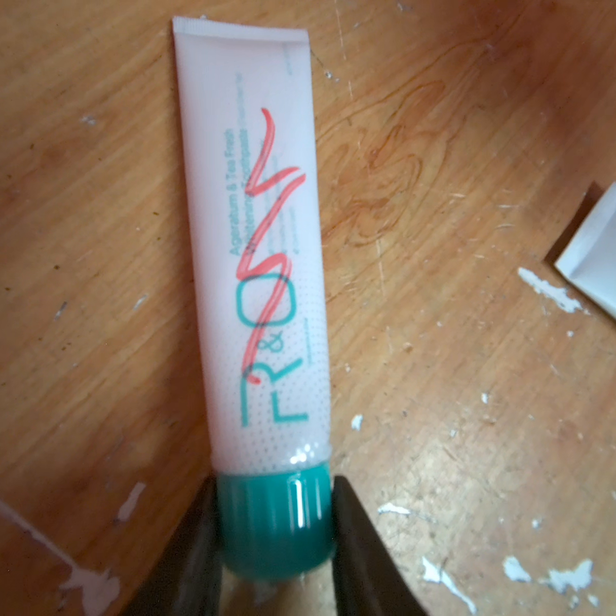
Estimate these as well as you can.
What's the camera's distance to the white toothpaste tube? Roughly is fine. The camera sees the white toothpaste tube at a depth of 92 mm.
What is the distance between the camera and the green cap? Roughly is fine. The estimated depth of the green cap from the camera is 78 mm.
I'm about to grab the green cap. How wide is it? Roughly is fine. The physical width of the green cap comes out to 26 mm.
